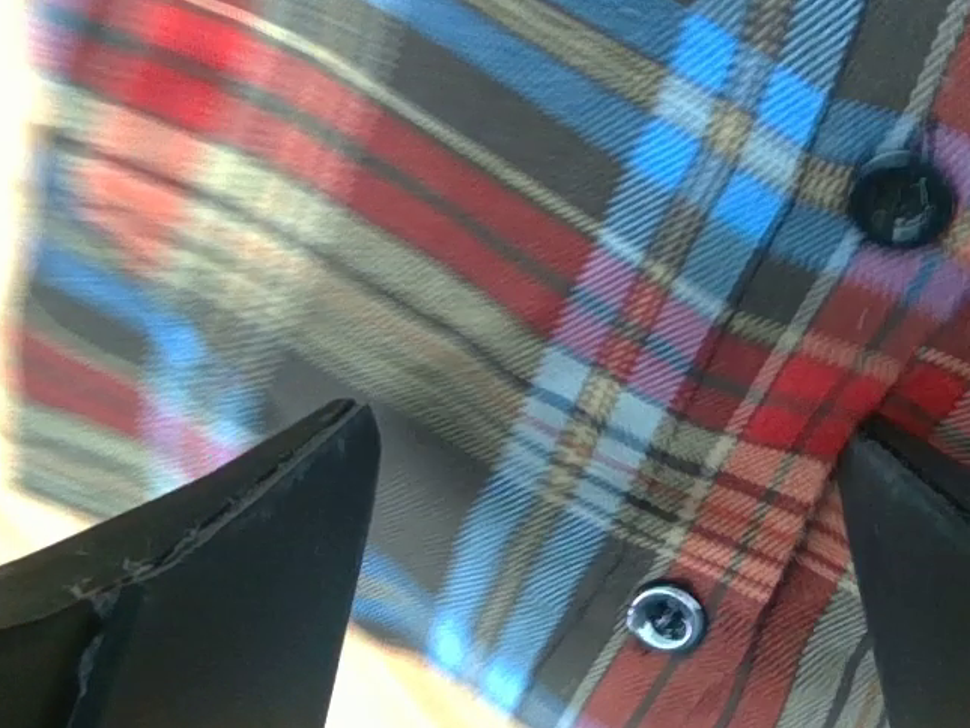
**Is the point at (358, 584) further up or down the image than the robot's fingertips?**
down

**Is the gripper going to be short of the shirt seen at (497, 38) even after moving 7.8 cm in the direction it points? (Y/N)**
N

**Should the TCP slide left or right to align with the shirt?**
left

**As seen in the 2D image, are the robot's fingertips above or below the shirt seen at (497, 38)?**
below

